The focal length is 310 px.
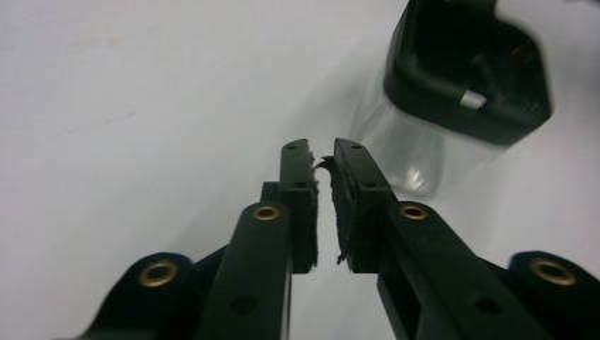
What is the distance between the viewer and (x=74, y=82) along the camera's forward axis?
203 mm

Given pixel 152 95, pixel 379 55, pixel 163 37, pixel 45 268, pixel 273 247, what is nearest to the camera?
pixel 273 247

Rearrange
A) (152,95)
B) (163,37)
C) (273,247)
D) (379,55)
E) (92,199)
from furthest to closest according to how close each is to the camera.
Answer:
(379,55) → (163,37) → (152,95) → (92,199) → (273,247)

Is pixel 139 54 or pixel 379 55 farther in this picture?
pixel 379 55

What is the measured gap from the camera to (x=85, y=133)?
0.612 feet

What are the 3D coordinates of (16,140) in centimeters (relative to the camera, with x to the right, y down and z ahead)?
(-16.4, -1.7, 17.7)

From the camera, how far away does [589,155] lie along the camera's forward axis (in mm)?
260

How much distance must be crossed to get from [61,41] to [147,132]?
0.103 meters

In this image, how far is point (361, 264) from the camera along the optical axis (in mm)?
83

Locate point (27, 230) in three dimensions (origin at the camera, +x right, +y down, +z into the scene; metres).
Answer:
(-0.138, 0.030, 0.155)

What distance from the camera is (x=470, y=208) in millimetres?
210

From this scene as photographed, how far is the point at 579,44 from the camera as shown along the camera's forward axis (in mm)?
350

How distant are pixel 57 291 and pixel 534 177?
1.029 ft

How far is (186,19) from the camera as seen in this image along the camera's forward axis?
0.252 m

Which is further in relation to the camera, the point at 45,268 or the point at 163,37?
the point at 163,37

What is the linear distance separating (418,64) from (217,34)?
0.177 m

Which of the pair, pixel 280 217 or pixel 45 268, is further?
pixel 45 268

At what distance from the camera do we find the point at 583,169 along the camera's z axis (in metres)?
0.250

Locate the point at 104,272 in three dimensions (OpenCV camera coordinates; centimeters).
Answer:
(-9.8, 5.1, 15.2)

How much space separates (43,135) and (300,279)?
0.569ft

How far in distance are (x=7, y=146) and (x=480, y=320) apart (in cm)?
23.5

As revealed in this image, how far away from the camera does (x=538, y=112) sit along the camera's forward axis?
0.136 metres

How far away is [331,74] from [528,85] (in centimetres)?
14.1
